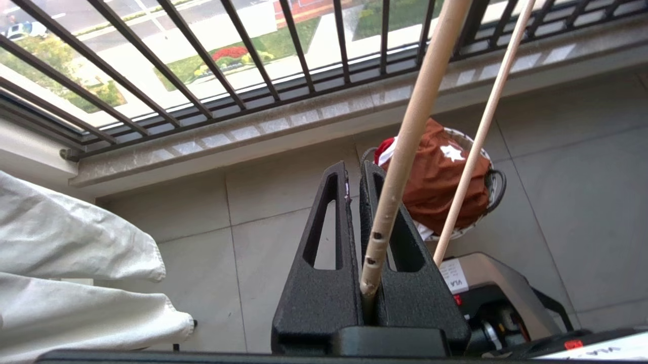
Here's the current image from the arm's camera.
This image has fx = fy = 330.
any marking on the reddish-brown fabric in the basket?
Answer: Yes, there's a white star-like shape on it.
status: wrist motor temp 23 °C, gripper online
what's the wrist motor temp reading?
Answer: The wrist motor temp is 23 °C.
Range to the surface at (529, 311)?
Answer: 95.0 cm
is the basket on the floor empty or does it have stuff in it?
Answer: has fabric in it
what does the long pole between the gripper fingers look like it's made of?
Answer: It looks like it's made of wood or bamboo.
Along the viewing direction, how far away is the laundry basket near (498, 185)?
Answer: 96.8 cm
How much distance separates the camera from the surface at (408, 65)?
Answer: 112.9 cm
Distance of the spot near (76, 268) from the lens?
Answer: 67.8 cm
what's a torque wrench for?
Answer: It tightens a bolt or nut to a specific torque.
